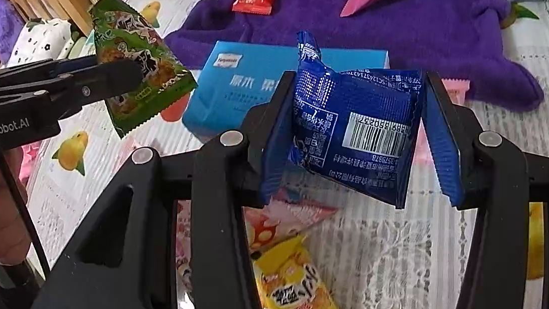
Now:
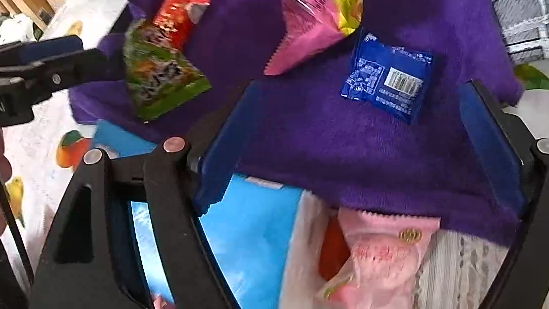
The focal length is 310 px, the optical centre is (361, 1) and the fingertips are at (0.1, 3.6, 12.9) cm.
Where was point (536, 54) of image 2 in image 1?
out of view
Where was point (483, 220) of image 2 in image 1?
[502, 81]
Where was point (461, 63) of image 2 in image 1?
[472, 1]
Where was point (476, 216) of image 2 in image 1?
[497, 77]
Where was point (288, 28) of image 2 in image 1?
out of view
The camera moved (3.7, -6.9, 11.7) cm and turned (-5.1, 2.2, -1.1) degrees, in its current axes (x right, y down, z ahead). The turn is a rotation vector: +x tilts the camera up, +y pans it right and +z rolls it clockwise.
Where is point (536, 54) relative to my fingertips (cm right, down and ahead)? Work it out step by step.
Match in image 1: out of view, so can't triangulate
Estimated depth ≈ 18.7 cm
Right of the camera ≈ 12.1 cm
Down from the camera ≈ 3.6 cm
Offset = (right, down, depth) - fingertips = (12.1, 3.6, 18.7) - (0.1, 3.6, 12.9) = (12.0, 0.0, 5.8) cm
Would closing now pinch that exact spot? no
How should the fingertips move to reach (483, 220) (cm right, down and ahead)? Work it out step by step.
Match in image 1: (502, 81)
Lens distortion: too large to triangulate
Estimated depth ≈ 11.8 cm
Right of the camera ≈ 6.1 cm
Down from the camera ≈ 11.0 cm
Offset = (right, down, depth) - fingertips = (6.1, 11.0, 11.8) - (0.1, 3.6, 12.9) = (6.0, 7.4, -1.1) cm
Would closing now pinch that exact spot? no
